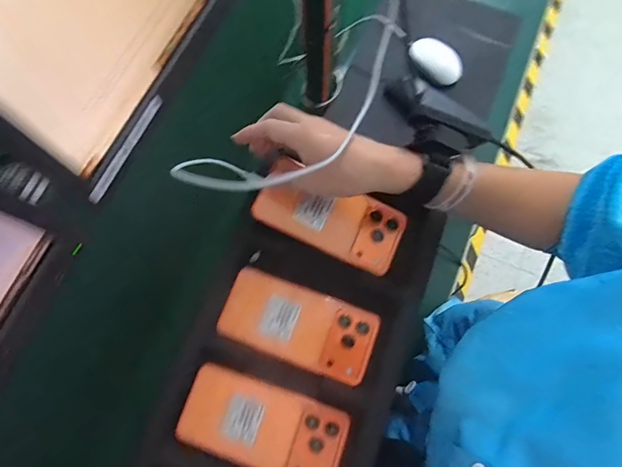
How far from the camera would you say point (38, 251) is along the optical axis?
22.3 cm

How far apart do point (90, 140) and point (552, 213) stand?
0.376 m

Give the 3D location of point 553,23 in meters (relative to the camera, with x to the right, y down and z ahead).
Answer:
(1.062, -0.919, 1.721)

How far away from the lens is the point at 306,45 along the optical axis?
2.038 ft

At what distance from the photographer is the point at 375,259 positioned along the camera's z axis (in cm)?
42.2

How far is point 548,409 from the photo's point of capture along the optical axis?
0.265 m

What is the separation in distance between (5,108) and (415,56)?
29.19 inches

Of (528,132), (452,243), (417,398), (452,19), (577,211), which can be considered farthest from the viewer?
(528,132)

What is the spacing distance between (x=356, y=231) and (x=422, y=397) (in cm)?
23.0

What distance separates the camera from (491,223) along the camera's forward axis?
1.278ft

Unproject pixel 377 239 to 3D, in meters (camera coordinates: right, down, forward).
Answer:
(0.075, 0.008, 0.428)

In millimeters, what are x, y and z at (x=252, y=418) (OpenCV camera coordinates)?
(-60, 187, 377)

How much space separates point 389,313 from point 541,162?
1.481 meters

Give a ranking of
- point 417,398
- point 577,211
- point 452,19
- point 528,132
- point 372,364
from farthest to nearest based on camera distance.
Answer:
point 528,132 → point 452,19 → point 417,398 → point 372,364 → point 577,211

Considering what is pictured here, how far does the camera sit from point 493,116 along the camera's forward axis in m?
0.864

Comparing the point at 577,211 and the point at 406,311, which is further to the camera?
the point at 406,311

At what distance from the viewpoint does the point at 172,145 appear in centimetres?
64.2

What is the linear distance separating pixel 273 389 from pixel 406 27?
0.747 meters

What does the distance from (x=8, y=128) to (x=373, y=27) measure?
77.6 cm

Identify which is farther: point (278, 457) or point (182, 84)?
point (182, 84)

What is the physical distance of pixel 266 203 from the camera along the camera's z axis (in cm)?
40.9

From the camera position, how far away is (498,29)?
0.792 meters

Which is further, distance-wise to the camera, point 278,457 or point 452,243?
point 452,243
